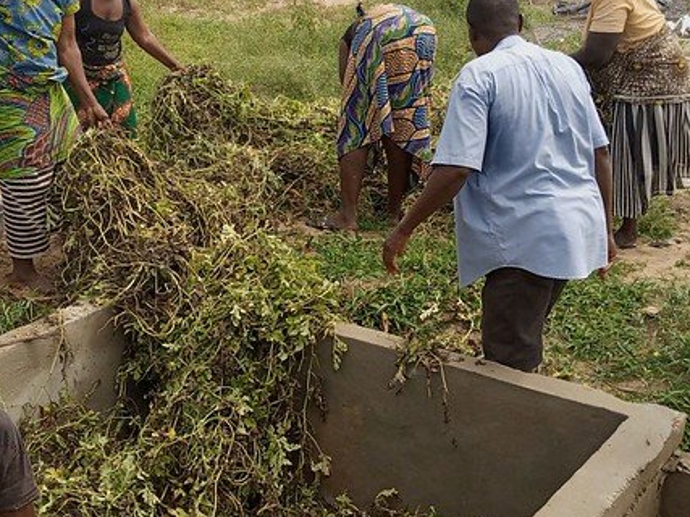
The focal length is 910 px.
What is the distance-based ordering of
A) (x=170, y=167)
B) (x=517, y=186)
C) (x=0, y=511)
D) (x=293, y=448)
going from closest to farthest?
(x=0, y=511) → (x=517, y=186) → (x=293, y=448) → (x=170, y=167)

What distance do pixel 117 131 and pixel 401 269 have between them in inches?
64.6

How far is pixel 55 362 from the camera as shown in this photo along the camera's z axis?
3.79 meters

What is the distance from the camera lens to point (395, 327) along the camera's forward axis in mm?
4098

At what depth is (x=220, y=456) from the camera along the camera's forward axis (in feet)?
11.6

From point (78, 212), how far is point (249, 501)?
5.19 feet

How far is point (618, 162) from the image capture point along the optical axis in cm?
522

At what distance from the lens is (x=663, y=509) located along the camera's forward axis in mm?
3159

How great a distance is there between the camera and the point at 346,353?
3.75 meters

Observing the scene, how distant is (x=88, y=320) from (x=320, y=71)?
564 centimetres

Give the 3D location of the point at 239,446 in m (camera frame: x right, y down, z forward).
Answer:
(-0.42, 0.75, 3.62)

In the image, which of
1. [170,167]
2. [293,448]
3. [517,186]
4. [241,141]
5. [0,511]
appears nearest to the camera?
[0,511]

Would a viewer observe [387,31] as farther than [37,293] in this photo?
Yes

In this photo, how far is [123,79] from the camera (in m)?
5.35

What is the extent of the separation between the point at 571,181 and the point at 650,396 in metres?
1.17

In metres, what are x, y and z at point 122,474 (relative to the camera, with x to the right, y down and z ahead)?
(-0.87, 0.84, 3.52)

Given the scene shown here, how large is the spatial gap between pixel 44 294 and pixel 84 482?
1.15 m

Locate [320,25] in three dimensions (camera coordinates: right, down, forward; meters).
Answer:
(-0.35, -3.25, 12.70)

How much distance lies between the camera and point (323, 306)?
3.83m

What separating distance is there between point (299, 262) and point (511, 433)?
46.1 inches

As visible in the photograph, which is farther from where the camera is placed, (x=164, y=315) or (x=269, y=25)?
(x=269, y=25)

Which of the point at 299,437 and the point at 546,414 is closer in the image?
the point at 546,414

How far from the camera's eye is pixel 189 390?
3664 millimetres
